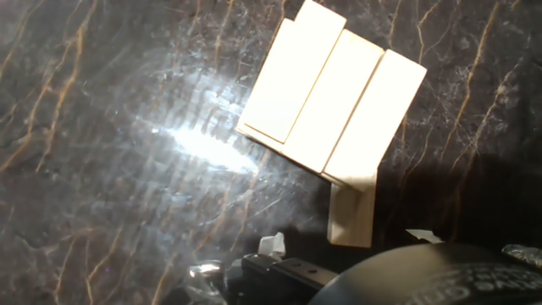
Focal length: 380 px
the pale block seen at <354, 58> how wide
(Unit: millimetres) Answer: 25 millimetres
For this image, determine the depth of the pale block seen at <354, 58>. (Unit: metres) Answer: 0.209 metres
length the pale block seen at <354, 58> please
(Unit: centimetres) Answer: 7.6 centimetres
